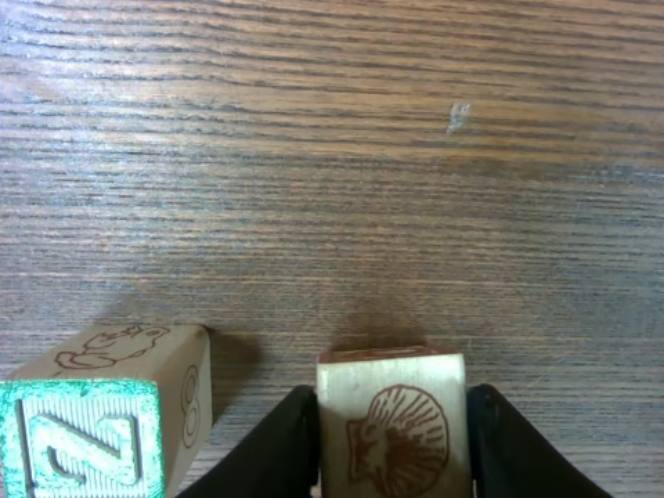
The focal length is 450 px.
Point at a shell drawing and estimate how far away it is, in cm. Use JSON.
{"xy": [399, 440], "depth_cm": 8.7}
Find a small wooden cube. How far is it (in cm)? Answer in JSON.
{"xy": [103, 407], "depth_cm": 8.5}
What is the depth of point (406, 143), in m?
0.110
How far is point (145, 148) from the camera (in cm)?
10.5
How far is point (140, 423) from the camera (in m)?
0.085
